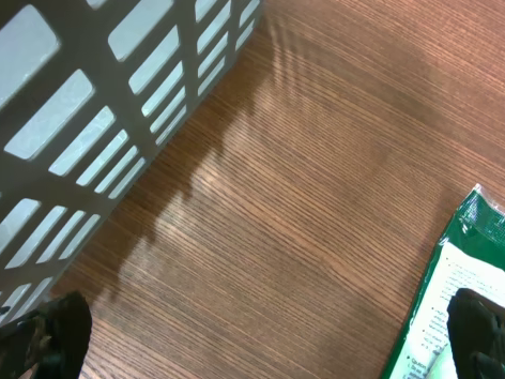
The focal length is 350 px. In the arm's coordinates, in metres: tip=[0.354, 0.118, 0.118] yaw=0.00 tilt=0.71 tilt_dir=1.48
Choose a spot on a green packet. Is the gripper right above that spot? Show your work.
Green packet: at (500, 257)
Where the gripper would land: (253, 289)
Error right in the image ≈ 0.165 m
Error up in the image ≈ 0.022 m
Image right, in the arm's axes = (cos(yaw), sin(yaw)) = (cos(0.00), sin(0.00)) = (1.000, 0.000)
Image up, in the arm's axes = (-sin(yaw), cos(yaw)) = (0.000, 1.000)
Move = error right · image right + error up · image up = 0.165 · (1.000, 0.000) + 0.022 · (0.000, 1.000) = (0.165, 0.022) m
Goal = tip + move = (0.354, 0.118) + (0.165, 0.022) = (0.519, 0.140) m
Length of the move = √(0.165² + 0.022²) = 0.166 m
Lined up (within 0.02 m)? 0.166 ≥ 0.02, so no
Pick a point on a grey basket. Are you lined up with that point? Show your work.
Grey basket: at (19, 175)
Where the gripper would land: (253, 289)
Error right in the image ≈ -0.073 m
Error up in the image ≈ 0.036 m
Image right, in the arm's axes = (cos(yaw), sin(yaw)) = (cos(0.00), sin(0.00)) = (1.000, 0.000)
Image up, in the arm's axes = (-sin(yaw), cos(yaw)) = (0.000, 1.000)
Move = error right · image right + error up · image up = -0.073 · (1.000, 0.000) + 0.036 · (0.000, 1.000) = (-0.073, 0.036) m
Goal = tip + move = (0.354, 0.118) + (-0.073, 0.036) = (0.281, 0.154) m
Length of the move = √((-0.073)² + 0.036²) = 0.081 m
Lined up (within 0.02 m)? 0.081 ≥ 0.02, so no
